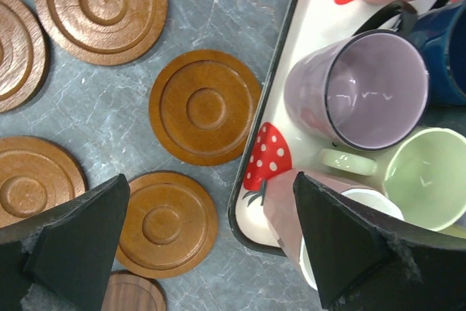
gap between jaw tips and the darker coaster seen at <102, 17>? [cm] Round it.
20cm

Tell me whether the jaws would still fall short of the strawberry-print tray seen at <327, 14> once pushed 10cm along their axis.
yes

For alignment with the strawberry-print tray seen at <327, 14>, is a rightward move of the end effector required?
yes

